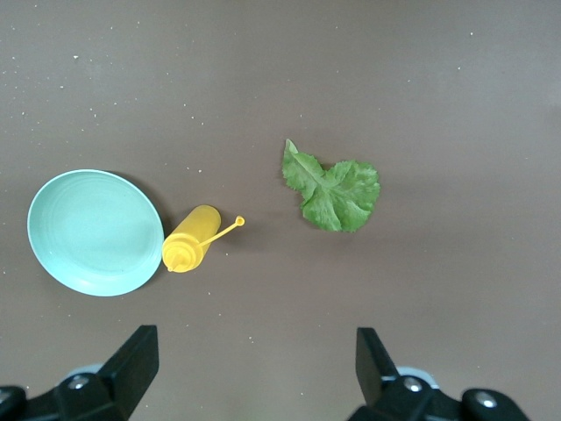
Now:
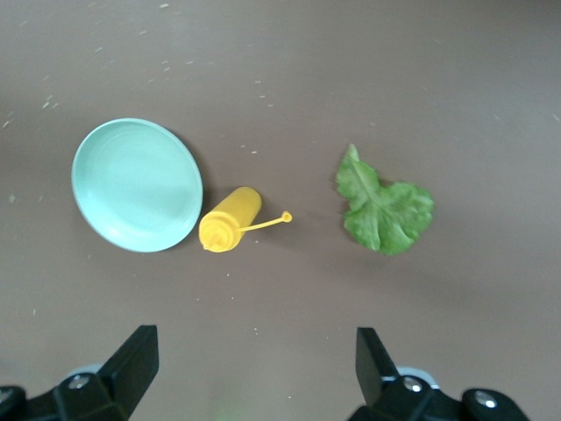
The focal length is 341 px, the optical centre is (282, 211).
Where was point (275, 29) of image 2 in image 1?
[186, 52]
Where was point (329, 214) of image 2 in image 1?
[286, 209]
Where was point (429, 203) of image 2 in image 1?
[373, 173]
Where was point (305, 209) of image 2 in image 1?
[262, 210]
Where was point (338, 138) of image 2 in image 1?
[273, 136]
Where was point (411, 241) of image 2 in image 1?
[368, 213]
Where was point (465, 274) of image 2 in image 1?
[425, 230]
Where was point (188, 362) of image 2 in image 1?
[195, 390]
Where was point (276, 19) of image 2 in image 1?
[185, 44]
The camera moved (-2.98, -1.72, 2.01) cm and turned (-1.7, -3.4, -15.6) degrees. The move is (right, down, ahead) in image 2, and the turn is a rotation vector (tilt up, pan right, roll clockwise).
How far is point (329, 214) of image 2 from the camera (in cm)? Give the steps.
Match in image 1: (286, 209)
Lens distortion: small
Corrected for the turn = (286, 209) rotated by (1.7, 3.4, 15.6) degrees = (308, 203)
Shift in x = 308 − 329 = -21 px
Pixels from centre = 308 − 282 = 26 px
Depth = (focal length × move right − pixels from centre × move ahead) / shift = (341 × (-2.98) − 26 × 2.01) / (-21) = (-1016.18 − 52.26) / (-21) = -1068.44 / (-21) = 50.9 cm
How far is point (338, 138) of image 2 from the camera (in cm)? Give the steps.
Match in image 1: (273, 136)
Lens distortion: small
Corrected for the turn = (273, 136) rotated by (1.7, 3.4, 15.6) degrees = (315, 128)
Shift in x = 315 − 338 = -23 px
Pixels from centre = 315 − 282 = 33 px
Depth = (focal length × move right − pixels from centre × move ahead) / shift = (341 × (-2.98) − 33 × 2.01) / (-23) = (-1016.18 − 66.33) / (-23) = -1082.51 / (-23) = 47.1 cm
